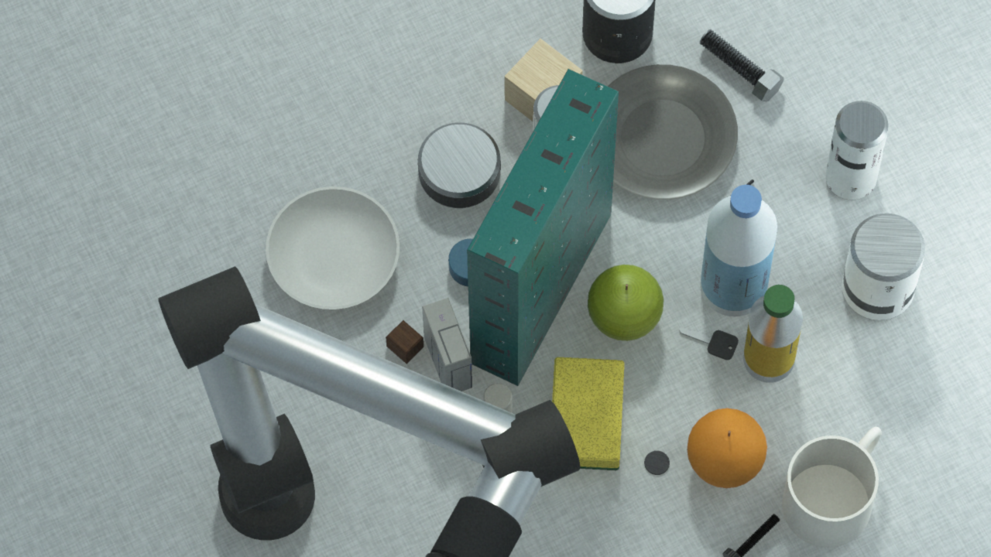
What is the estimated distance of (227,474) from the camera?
3.529 meters

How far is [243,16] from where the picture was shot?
3.867 m

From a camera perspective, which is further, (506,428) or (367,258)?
(367,258)

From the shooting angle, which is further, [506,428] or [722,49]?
[722,49]

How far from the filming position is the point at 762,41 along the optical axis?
3.853m

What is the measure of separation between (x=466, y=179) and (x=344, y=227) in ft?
0.443

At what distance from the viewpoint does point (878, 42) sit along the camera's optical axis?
385.2 centimetres

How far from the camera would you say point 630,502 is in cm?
365.6

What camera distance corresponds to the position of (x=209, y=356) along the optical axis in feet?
11.259

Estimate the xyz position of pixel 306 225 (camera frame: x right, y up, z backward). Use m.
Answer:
(-0.194, 0.054, -3.767)

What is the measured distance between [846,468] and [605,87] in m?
0.470

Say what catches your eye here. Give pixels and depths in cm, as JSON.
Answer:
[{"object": "can", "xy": [459, 165], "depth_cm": 376.1}]

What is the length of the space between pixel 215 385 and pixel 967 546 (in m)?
0.767

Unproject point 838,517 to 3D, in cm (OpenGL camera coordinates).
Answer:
(34.0, -23.7, -364.4)

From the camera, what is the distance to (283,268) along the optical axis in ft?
12.278

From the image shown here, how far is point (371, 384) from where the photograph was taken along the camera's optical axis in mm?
3423

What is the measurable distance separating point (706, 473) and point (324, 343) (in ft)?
1.416
